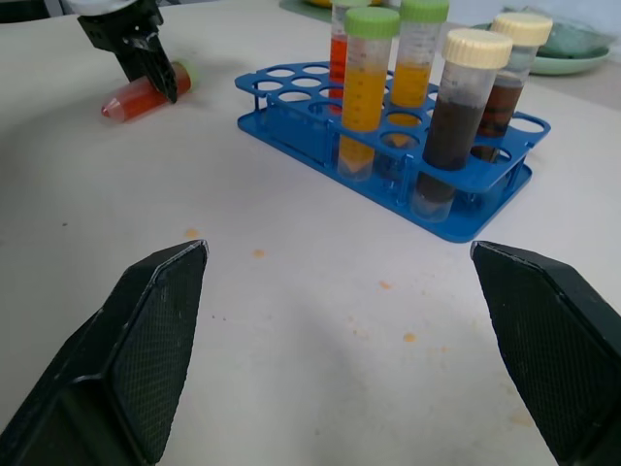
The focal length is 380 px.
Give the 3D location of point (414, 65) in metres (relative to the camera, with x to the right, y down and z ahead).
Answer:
(0.083, -0.127, 0.291)

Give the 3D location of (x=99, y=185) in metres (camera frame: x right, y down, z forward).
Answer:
(-0.157, -0.035, 0.289)

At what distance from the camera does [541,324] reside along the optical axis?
7.2cm

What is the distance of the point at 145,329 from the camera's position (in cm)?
6.4

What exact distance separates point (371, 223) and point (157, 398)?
8.39 inches

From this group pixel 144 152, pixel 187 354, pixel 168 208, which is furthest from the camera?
pixel 144 152

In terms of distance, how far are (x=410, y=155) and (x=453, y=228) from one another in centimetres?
5.7

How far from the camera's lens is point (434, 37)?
27.6 centimetres

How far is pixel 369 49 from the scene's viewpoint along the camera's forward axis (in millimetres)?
239

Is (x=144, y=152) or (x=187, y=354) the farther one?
(x=144, y=152)

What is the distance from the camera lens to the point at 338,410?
0.167 meters

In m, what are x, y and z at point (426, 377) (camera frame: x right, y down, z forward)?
(0.057, 0.068, 0.180)

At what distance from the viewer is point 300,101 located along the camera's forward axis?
31.1 cm

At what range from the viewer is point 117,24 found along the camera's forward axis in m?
0.343

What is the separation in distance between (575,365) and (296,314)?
152 millimetres

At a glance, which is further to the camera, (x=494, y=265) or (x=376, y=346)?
(x=376, y=346)

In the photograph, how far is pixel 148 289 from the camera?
6.7cm

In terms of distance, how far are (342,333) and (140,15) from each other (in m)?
0.340

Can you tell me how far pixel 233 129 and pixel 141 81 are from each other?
0.359ft

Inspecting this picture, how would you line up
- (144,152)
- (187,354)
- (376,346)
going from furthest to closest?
(144,152) > (376,346) > (187,354)

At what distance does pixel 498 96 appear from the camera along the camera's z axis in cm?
25.9

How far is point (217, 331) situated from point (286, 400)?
51mm

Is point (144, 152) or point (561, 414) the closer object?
point (561, 414)
